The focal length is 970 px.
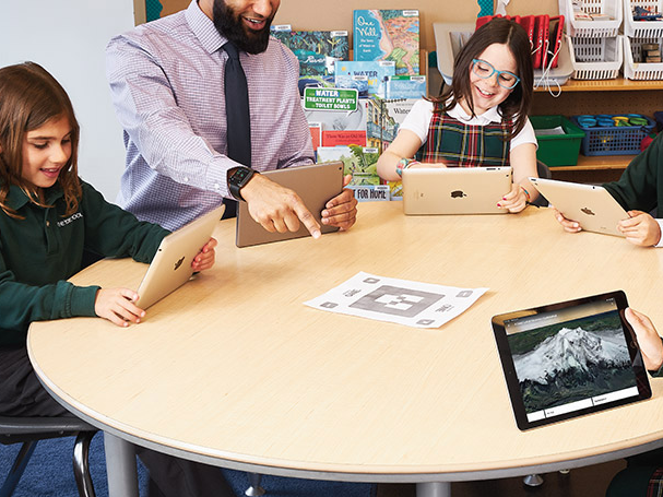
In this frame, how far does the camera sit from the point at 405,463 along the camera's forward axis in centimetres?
126

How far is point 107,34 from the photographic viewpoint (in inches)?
152

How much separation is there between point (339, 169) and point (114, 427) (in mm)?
963

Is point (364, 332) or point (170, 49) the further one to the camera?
point (170, 49)

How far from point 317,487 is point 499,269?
0.84m

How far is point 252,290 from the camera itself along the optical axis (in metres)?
1.91

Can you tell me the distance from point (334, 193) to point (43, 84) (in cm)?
67

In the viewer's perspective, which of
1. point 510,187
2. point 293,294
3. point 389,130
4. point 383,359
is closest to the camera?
point 383,359

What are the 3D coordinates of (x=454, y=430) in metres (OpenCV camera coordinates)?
(0.17, 0.25, 1.33)

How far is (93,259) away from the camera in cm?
228

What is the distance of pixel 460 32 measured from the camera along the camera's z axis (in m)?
3.73

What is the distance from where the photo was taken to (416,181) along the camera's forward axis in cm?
233

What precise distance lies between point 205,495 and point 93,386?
0.65m

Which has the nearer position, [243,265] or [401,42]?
[243,265]

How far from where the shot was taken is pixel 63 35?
390 cm

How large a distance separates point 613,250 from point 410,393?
829 mm

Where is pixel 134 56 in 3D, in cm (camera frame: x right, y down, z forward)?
(-47, -46, 236)

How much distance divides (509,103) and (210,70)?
0.83 m

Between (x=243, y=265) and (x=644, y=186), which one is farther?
(x=644, y=186)

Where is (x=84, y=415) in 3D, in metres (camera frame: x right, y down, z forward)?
(-0.36, 0.24, 1.46)

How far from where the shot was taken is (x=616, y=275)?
191 cm

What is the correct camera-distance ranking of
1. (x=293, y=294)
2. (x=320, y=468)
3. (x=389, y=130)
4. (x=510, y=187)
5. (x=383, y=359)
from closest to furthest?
(x=320, y=468) < (x=383, y=359) < (x=293, y=294) < (x=510, y=187) < (x=389, y=130)

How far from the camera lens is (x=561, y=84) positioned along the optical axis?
3.65 meters
